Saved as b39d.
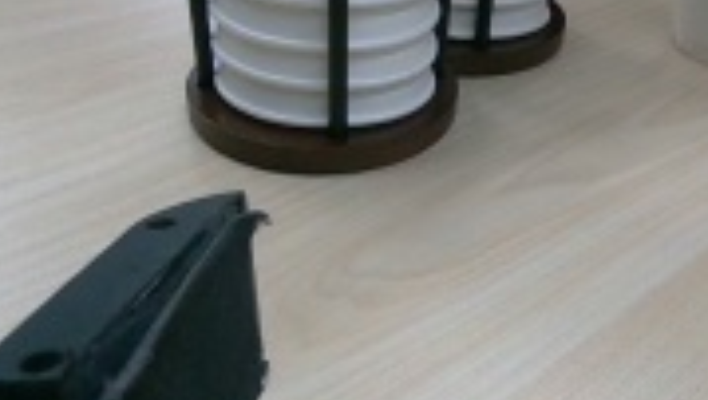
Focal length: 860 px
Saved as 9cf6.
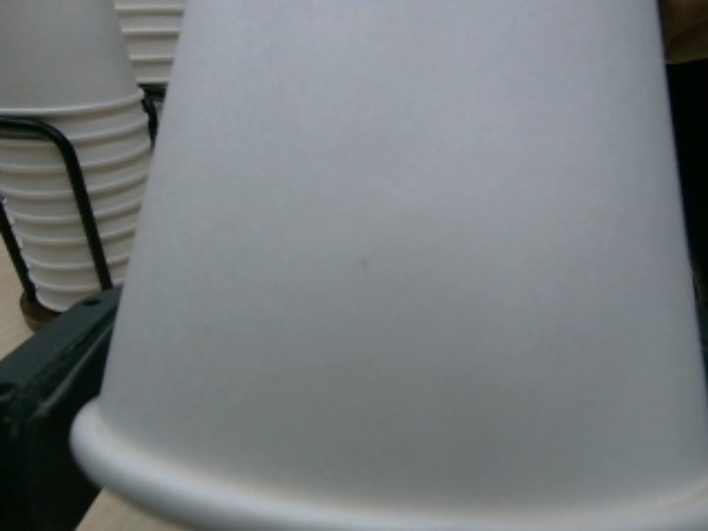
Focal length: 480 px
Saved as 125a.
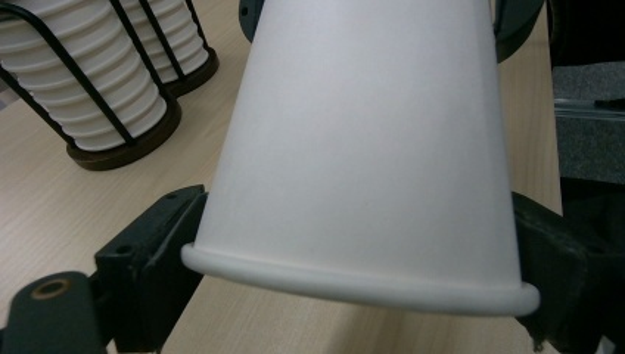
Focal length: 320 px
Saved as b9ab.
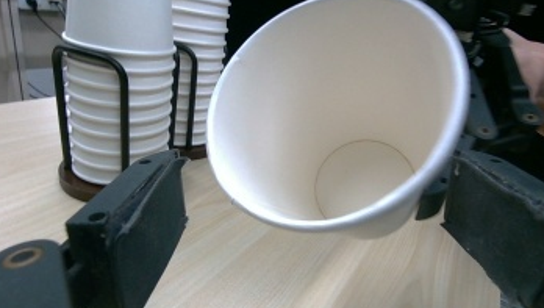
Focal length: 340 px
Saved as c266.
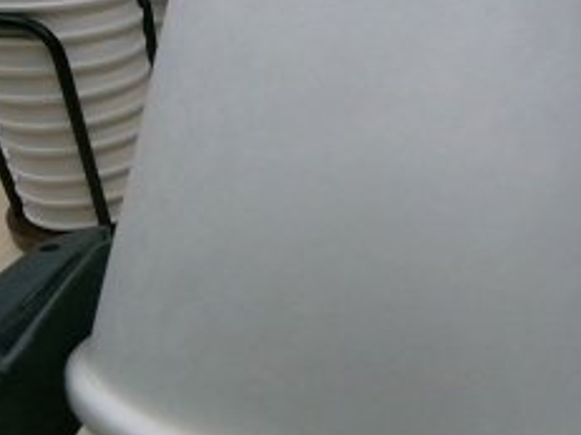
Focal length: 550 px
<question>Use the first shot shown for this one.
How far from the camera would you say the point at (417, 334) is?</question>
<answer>247 mm</answer>
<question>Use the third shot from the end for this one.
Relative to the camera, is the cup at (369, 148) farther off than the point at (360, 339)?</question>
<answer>no</answer>
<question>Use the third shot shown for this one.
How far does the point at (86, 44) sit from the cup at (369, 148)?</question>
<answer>244 mm</answer>
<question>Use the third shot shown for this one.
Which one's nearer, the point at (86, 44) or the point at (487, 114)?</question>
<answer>the point at (487, 114)</answer>
